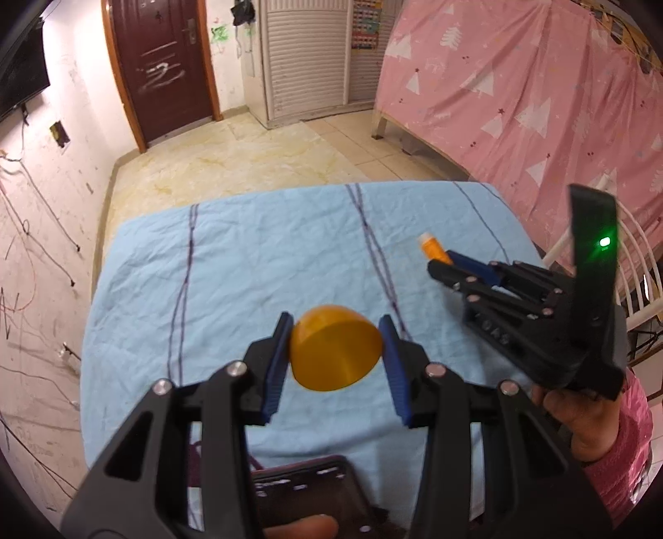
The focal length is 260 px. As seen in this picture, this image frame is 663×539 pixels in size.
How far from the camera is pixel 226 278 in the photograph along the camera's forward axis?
240 millimetres

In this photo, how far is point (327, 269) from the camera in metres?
0.25

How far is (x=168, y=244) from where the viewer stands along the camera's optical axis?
0.849 ft

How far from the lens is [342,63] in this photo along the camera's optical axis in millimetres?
1724

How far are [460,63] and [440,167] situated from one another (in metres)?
0.77

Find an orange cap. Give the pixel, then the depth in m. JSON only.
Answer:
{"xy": [336, 353], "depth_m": 0.102}

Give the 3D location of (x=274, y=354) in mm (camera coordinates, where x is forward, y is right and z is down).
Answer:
(88, -22, 34)

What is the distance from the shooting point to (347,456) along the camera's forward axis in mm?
153

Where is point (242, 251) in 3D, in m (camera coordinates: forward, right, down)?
(0.260, -0.099, -0.012)

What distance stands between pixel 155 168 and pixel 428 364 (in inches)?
91.79

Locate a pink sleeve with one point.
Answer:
(626, 456)

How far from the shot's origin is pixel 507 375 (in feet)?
0.61

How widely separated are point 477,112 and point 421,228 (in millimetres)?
1318

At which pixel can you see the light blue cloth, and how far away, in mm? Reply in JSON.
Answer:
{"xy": [232, 265], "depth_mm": 250}

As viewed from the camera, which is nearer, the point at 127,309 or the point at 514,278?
the point at 514,278

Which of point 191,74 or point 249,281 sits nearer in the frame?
point 249,281

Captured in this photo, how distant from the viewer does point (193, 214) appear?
288mm

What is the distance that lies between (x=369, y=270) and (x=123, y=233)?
33.7 centimetres

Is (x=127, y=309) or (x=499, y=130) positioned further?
(x=499, y=130)

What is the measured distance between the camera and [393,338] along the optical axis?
100 millimetres
